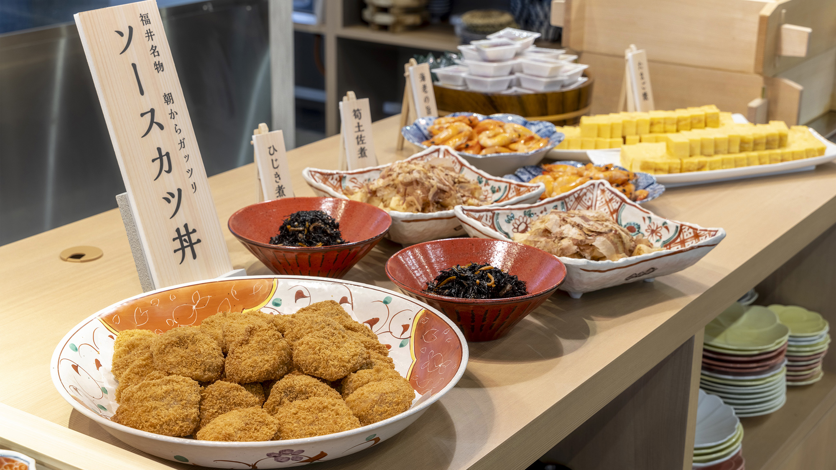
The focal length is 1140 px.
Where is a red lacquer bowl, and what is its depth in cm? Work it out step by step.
Position in the image: (478, 310)
Opposite edges: (386, 270), (555, 288)
Span in the image = sqrt((555 - 386)**2 + (288 - 270)**2) = 170 px
Actual span ~ 17.4 cm
Distance = focal length * actual span / span in the image = 1140 * 17.4 / 170 = 116.7 cm
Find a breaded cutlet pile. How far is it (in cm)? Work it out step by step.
Position in the image: (257, 375)
Opposite edges: (117, 378), (398, 373)
Span in the image = sqrt((398 - 117)**2 + (378 - 373)**2) = 281 px
Actual span ~ 24.0 cm
Distance = focal length * actual span / span in the image = 1140 * 24.0 / 281 = 97.4 cm
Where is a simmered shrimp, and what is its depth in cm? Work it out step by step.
Position in the image: (482, 135)
Opposite edges: (427, 130), (547, 142)
Span in the image = sqrt((547 - 427)**2 + (142 - 130)**2) = 121 px
Actual span ~ 16.9 cm
Distance = focal length * actual span / span in the image = 1140 * 16.9 / 121 = 159.2 cm
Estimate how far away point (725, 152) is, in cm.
165.2
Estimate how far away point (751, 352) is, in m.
1.662
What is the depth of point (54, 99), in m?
2.339
